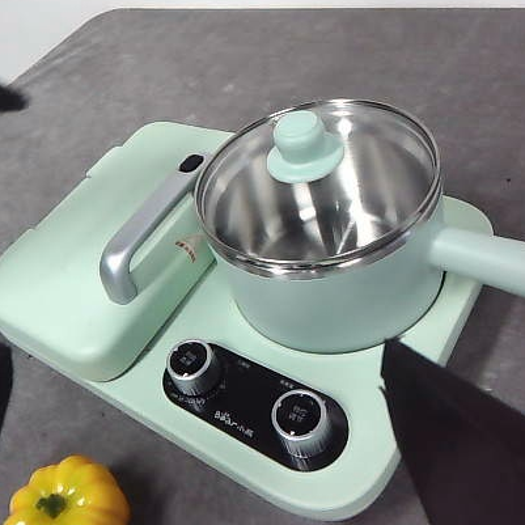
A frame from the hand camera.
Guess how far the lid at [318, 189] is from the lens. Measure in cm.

36.2 cm

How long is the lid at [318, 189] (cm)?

15.4 cm

